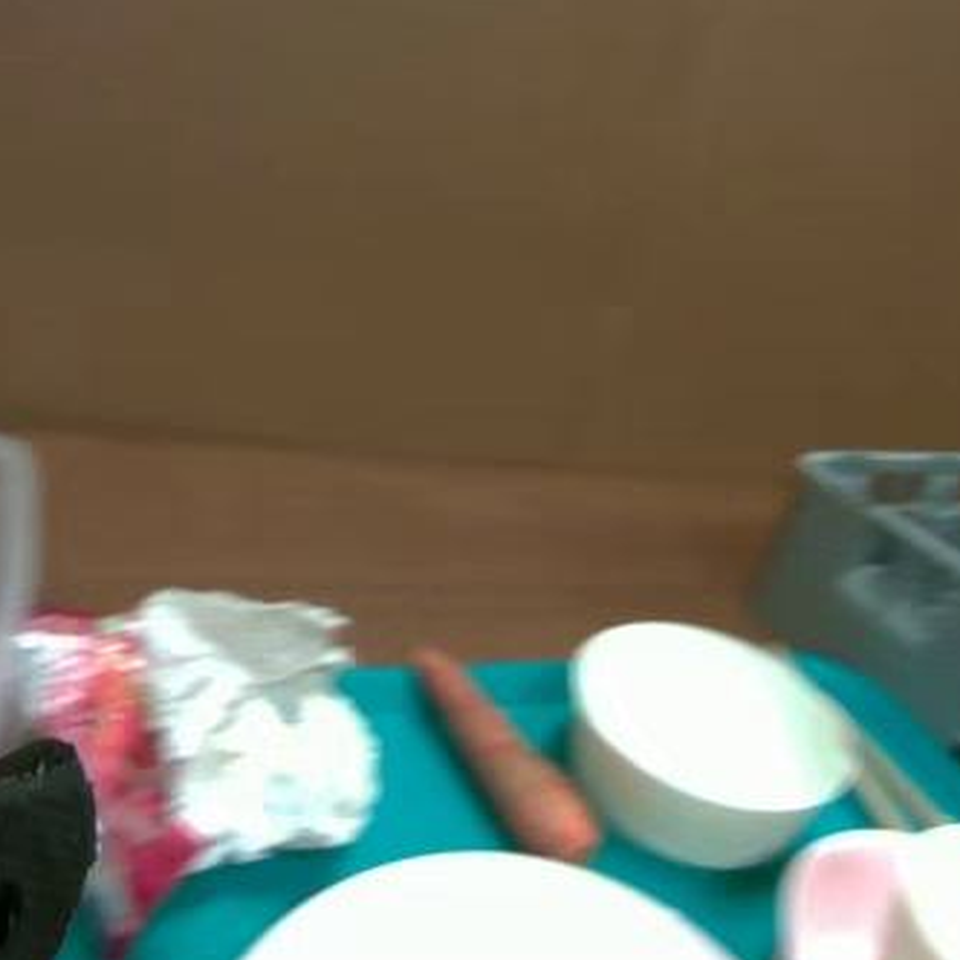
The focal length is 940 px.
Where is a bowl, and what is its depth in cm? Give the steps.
Pixel: (709, 759)
Edge pixels: (592, 636), (793, 836)
Apparent span = √((793 − 592)² + (836 − 636)²) = 284 px
True span ≈ 11.7 cm
Distance from the camera = focal length × true span ÷ apparent span = 940 × 11.7 ÷ 284 = 38.7 cm
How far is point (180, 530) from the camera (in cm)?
50.4
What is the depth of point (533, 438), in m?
0.700
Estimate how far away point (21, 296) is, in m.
0.540
